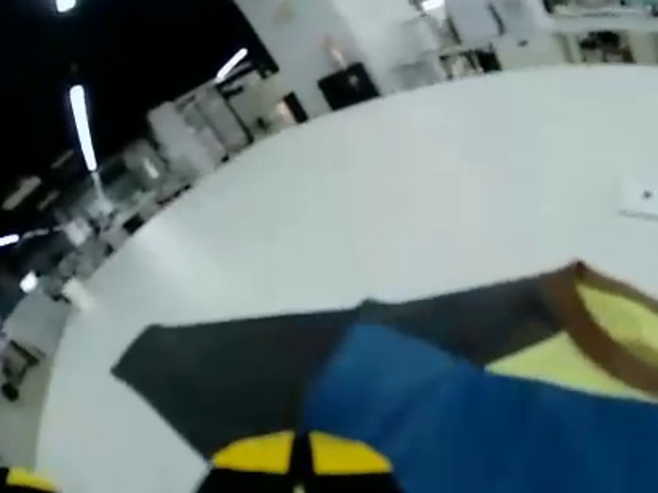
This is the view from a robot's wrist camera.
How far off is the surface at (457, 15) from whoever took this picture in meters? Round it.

1.68

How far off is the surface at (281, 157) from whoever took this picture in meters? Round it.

0.93

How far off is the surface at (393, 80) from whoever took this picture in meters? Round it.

2.43

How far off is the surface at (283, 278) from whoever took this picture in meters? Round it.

0.34

